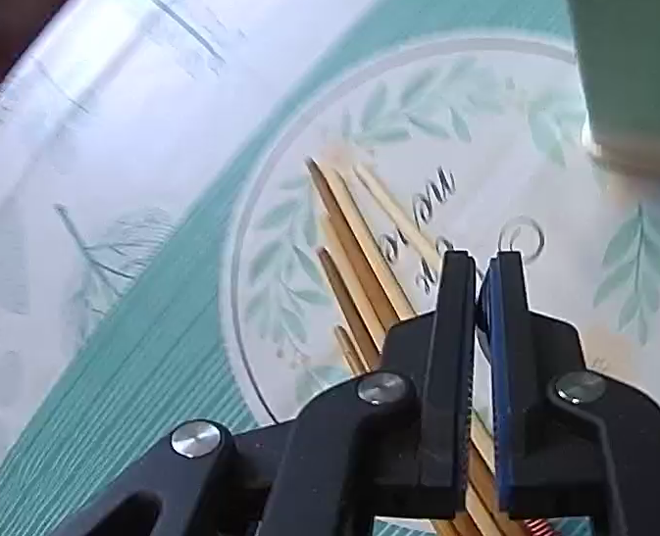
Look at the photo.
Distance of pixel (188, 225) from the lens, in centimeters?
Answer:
27.1
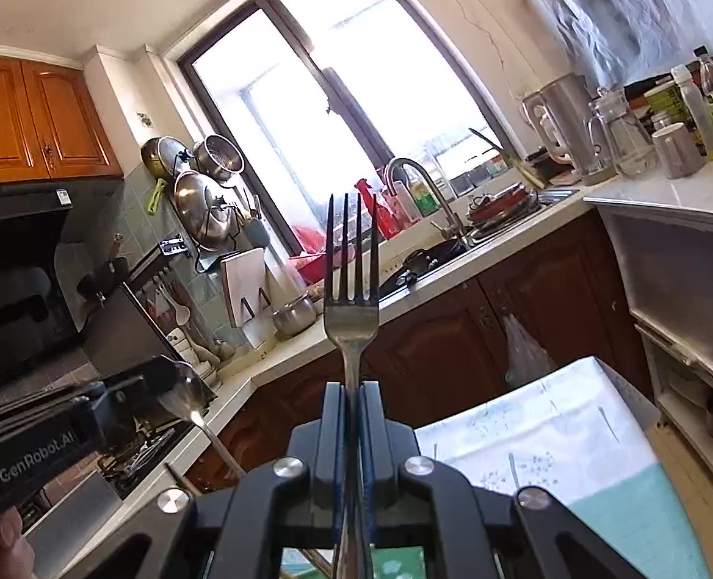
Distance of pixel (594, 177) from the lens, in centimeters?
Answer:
79.7
